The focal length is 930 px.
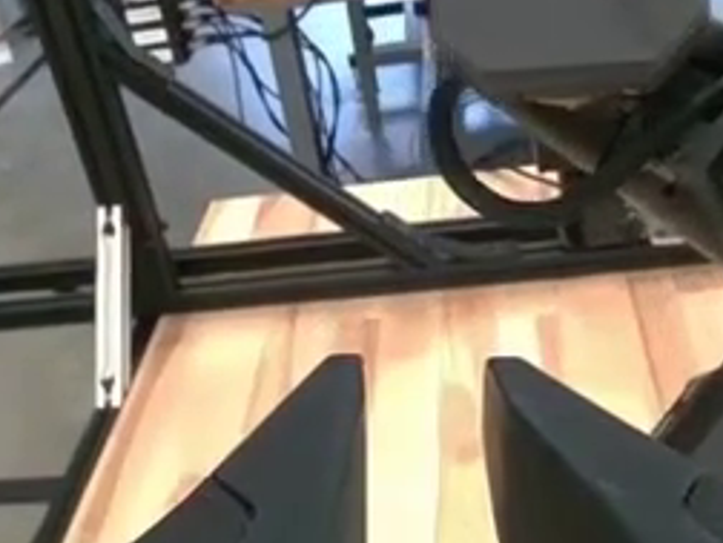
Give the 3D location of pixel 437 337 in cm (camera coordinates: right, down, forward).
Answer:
(5.6, 4.8, 69.6)

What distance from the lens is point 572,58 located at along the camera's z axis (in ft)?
0.664

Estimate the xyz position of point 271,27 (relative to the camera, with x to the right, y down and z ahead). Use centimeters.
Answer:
(-17.9, -48.3, 183.7)

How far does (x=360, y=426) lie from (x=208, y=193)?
913 mm

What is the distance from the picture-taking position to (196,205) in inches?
38.49

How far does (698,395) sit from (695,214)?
0.050 metres

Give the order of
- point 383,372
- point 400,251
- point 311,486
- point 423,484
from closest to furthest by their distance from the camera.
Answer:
point 311,486, point 423,484, point 383,372, point 400,251

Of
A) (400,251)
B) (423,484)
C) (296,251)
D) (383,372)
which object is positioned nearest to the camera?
(423,484)

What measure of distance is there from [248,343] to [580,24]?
556mm

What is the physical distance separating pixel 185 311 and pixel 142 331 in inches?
1.53

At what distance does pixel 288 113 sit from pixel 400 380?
1351mm

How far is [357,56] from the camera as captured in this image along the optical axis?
2742mm

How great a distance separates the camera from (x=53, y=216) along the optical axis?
301.4 centimetres

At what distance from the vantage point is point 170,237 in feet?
3.104

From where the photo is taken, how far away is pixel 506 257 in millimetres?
741

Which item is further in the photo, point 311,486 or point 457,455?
point 457,455

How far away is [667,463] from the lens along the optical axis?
8.0 centimetres

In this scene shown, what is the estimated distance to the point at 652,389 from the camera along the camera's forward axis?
2.009ft

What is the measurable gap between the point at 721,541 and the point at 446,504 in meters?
0.508

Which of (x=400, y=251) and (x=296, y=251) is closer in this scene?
(x=400, y=251)

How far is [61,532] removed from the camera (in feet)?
1.947

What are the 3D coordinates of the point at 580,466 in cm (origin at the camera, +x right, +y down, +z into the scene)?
(1.9, 1.6, 8.0)
